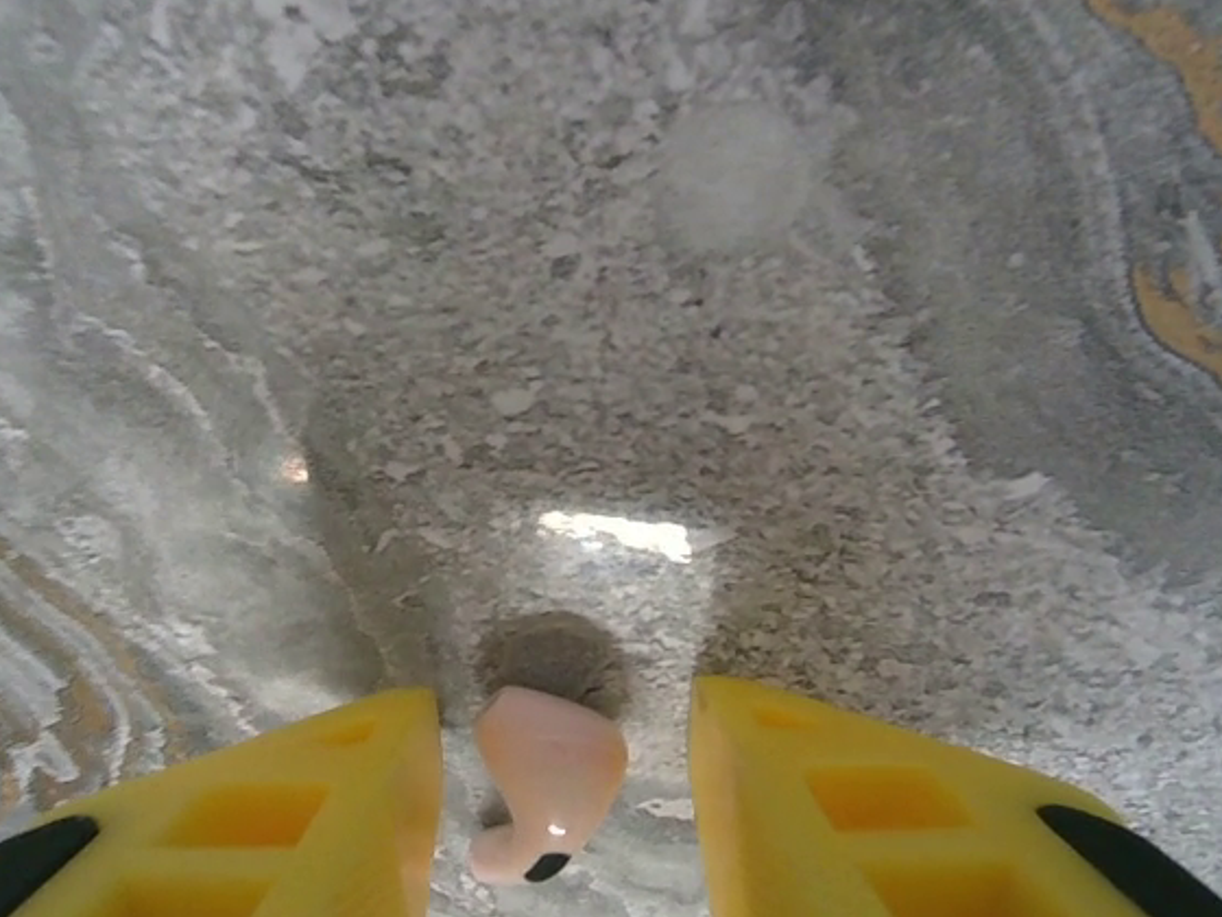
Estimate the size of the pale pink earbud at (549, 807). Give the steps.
Physical size ≈ 1.9 cm
Edge pixels: (547, 878), (553, 697)
Size in pixels = √((553 - 547)² + (878 - 697)²) = 181 px
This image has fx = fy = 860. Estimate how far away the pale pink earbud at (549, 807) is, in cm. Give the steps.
Depth = focal length × physical size / size in pixels = 860 × 1.9 / 181 = 9.0 cm
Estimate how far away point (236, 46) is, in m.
0.064
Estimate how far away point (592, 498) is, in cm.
8.0
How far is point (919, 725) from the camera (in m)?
0.090
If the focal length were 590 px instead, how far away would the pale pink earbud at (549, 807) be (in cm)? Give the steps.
Depth = focal length × physical size / size in pixels = 590 × 1.9 / 181 = 6.2 cm
